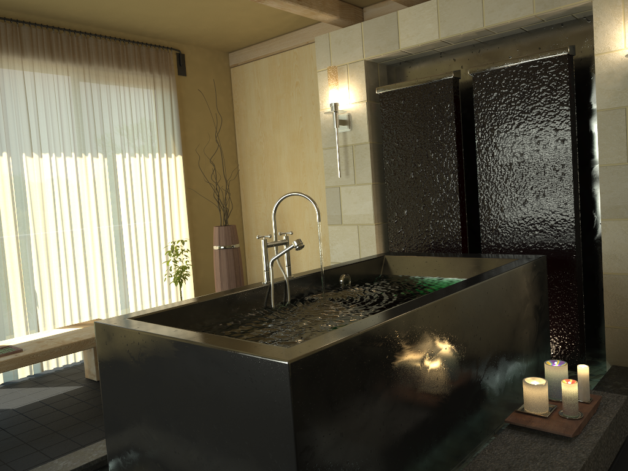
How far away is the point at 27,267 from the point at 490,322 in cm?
325

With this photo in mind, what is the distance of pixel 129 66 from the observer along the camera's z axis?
181 inches

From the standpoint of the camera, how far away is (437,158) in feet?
12.3

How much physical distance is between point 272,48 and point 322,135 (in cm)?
125

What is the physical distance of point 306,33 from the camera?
15.7 ft

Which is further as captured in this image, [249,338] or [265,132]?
[265,132]

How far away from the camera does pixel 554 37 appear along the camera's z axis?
136 inches

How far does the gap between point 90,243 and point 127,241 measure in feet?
1.08

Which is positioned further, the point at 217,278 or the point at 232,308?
the point at 217,278

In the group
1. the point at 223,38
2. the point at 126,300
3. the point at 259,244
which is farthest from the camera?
the point at 259,244

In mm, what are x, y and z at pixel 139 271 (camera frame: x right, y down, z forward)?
(-1490, 377, 4643)

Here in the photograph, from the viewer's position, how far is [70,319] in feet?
13.8

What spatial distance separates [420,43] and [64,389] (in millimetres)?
3375

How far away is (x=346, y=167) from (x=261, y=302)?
1817 millimetres

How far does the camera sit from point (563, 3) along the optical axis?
3.13 m

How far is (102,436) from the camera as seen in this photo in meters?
2.86

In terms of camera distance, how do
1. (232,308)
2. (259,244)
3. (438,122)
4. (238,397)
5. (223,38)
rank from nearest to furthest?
(238,397), (232,308), (438,122), (223,38), (259,244)

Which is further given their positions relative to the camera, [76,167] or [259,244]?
[259,244]

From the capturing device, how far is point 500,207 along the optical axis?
11.5ft

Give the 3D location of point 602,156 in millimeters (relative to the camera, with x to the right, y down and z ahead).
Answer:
(1632, -402, 3075)

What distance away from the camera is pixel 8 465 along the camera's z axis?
103 inches

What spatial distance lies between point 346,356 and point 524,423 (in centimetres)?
95

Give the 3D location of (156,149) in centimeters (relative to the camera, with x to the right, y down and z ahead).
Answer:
(-139, -68, 480)
